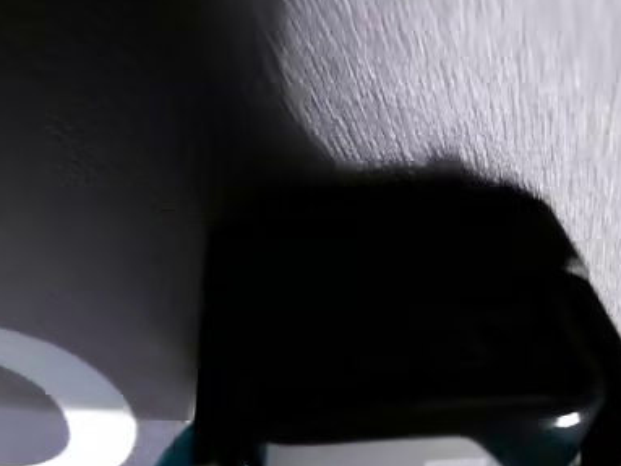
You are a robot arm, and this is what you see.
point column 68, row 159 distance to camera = 8.2 cm
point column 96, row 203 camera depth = 8.8 cm
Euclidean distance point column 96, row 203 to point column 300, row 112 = 3.5 cm
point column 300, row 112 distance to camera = 8.2 cm
